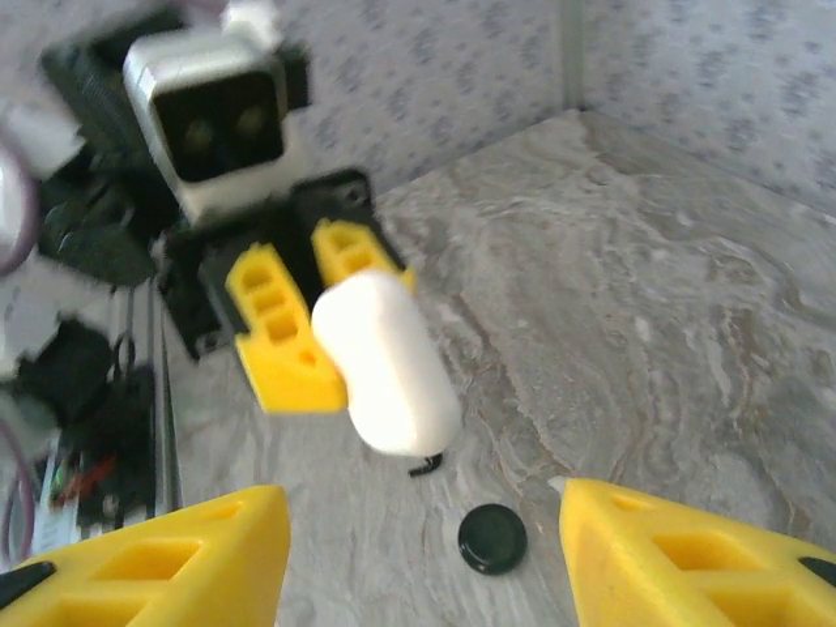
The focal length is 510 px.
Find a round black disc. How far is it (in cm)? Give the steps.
Pixel: (491, 538)
Endpoints: (492, 503), (492, 575)
Apparent size = 575 - 503 = 72 px
Physical size ≈ 4.8 cm
Depth = focal length · physical size / apparent size = 510 · 4.8 / 72 = 34.0 cm
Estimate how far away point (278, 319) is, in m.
0.167
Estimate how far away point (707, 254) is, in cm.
52.7
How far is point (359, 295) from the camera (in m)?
0.139
